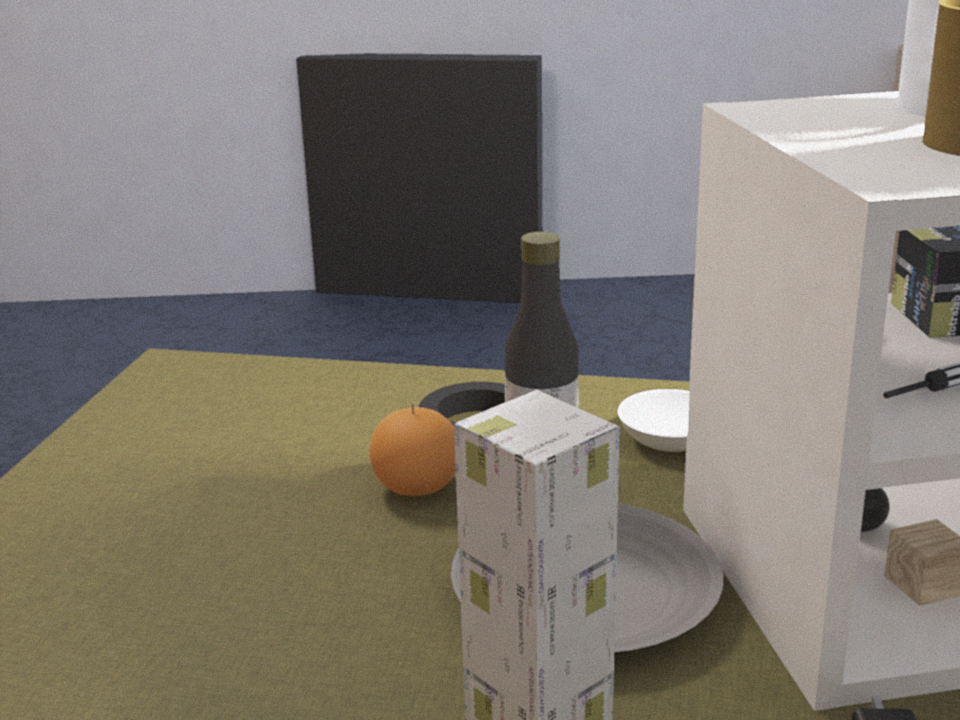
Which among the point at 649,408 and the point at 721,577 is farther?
the point at 649,408

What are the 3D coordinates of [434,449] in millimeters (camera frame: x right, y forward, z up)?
(-38, 1010, -74)

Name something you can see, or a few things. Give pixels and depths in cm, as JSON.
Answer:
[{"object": "bowl", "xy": [657, 419], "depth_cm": 115.4}, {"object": "cube", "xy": [924, 561], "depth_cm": 84.1}]

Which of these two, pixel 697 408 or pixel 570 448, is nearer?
pixel 570 448

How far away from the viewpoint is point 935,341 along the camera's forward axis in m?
0.88

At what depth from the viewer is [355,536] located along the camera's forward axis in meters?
0.99

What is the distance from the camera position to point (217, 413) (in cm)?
120.6

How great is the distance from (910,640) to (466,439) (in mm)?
352

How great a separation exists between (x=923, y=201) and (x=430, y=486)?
1.634 ft

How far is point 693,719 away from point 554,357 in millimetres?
303

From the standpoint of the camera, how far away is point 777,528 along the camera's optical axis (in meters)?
0.82

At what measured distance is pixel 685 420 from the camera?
3.775 ft

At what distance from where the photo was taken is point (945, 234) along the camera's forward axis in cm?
89.4

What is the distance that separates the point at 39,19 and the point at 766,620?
3616mm

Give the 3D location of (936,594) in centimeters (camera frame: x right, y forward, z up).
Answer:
(32.0, 85.5, -16.4)

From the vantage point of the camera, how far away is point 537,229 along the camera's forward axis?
3965 mm

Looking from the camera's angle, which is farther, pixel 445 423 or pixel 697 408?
pixel 445 423

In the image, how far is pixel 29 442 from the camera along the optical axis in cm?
323.6
